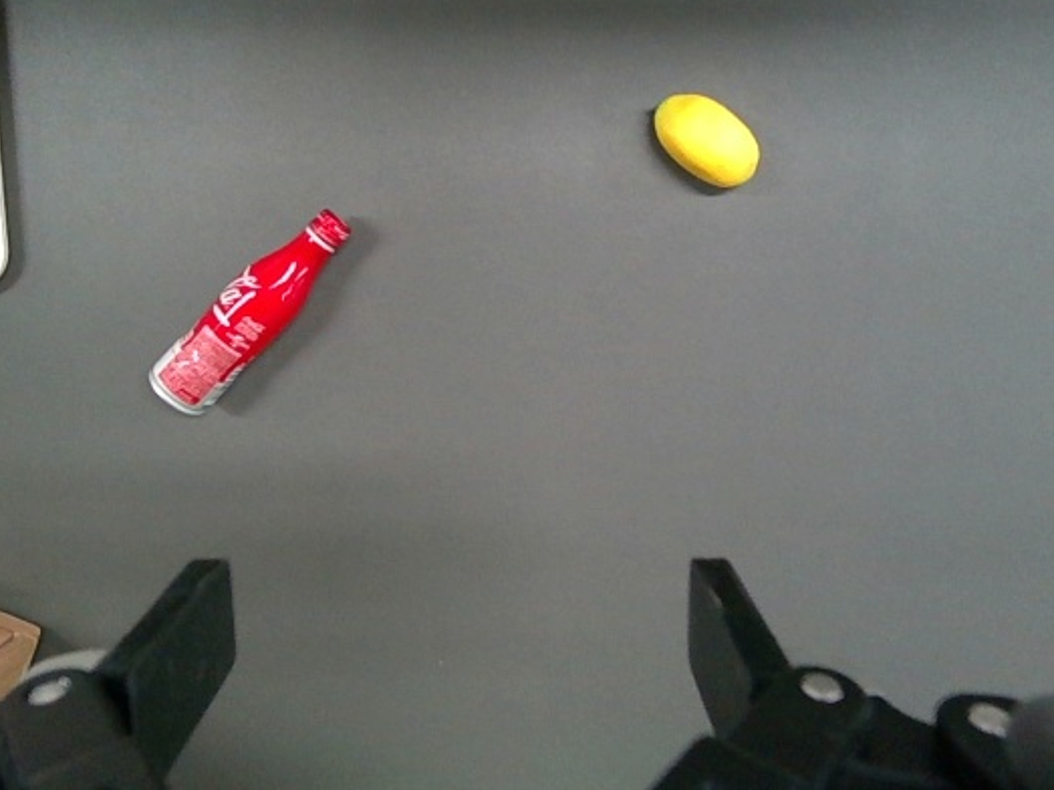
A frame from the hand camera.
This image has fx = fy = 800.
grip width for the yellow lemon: 46 millimeters.
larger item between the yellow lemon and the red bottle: The red bottle.
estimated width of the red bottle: 48 millimeters.
